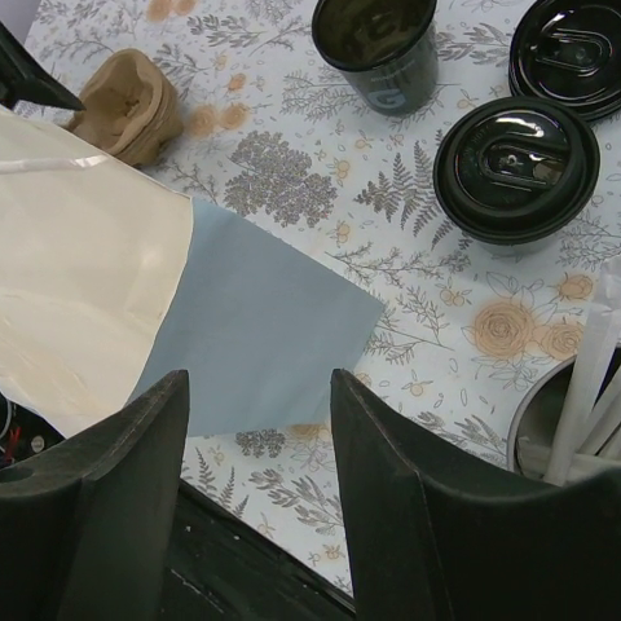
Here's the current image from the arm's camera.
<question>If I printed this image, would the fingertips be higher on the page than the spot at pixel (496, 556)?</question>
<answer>yes</answer>
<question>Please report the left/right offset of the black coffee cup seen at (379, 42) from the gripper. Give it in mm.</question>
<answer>99 right</answer>
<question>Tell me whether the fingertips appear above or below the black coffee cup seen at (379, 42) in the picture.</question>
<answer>below</answer>
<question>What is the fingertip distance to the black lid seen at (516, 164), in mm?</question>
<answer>228</answer>
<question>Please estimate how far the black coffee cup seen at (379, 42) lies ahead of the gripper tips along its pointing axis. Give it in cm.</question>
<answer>37.6</answer>
